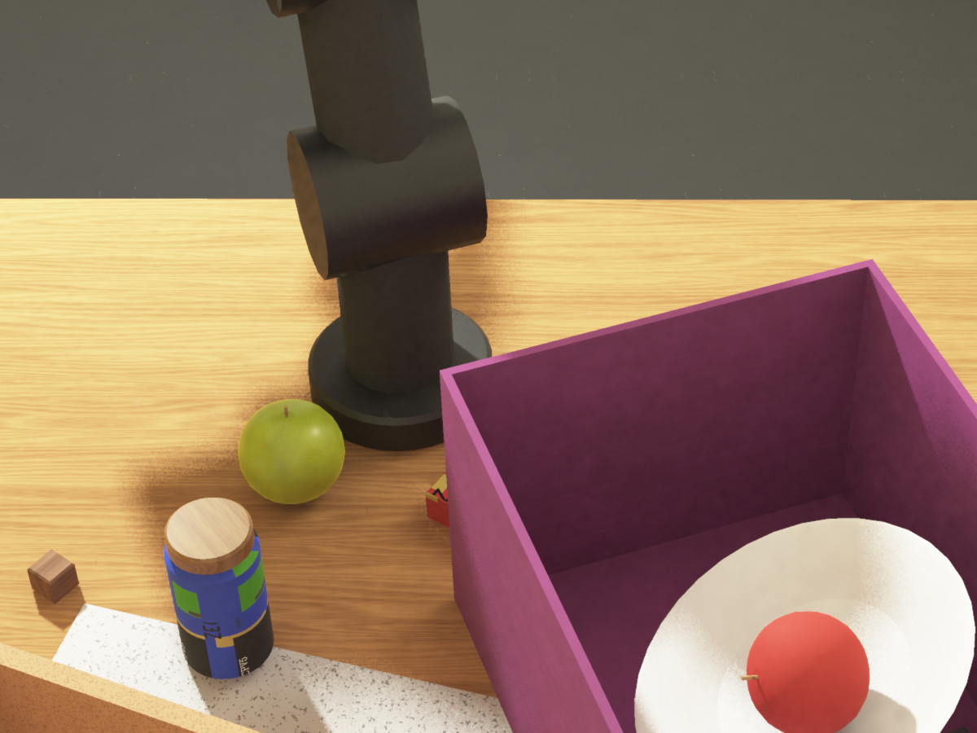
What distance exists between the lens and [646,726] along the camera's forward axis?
1.336 m

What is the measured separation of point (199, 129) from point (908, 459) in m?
1.968

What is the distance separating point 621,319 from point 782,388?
0.876 ft

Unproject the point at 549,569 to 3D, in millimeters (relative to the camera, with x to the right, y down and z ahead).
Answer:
(43, 142, 1563)

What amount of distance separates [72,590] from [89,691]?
29.0cm

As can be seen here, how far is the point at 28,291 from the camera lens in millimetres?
1809

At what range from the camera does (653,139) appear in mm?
3221

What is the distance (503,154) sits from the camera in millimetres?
3208

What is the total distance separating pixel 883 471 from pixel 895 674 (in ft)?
0.848

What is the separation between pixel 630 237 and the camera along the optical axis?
183.3cm

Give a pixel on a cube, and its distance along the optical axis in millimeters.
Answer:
(53, 576), 1555 millimeters

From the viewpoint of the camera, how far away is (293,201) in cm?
188.1

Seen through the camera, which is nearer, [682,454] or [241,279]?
[682,454]

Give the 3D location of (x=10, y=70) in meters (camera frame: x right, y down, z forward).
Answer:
(-0.727, -0.450, 3.394)

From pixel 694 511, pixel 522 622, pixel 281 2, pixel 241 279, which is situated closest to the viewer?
pixel 522 622

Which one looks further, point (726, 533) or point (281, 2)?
point (726, 533)

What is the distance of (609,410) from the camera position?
1.474m

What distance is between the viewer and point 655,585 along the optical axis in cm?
155.7
